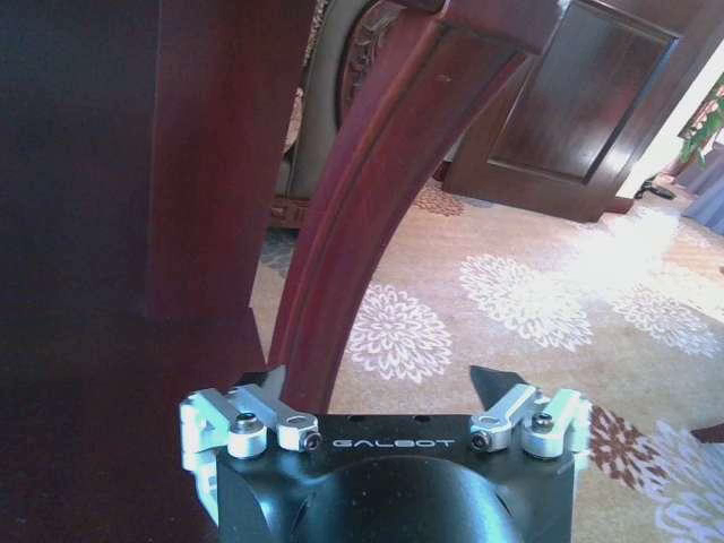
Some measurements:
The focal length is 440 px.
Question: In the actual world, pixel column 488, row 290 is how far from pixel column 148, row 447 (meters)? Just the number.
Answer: 1.005

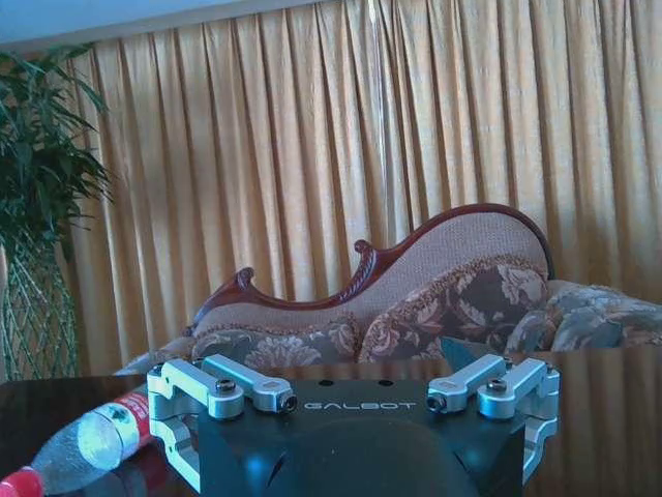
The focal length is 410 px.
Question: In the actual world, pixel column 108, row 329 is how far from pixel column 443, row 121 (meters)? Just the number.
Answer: 2.446

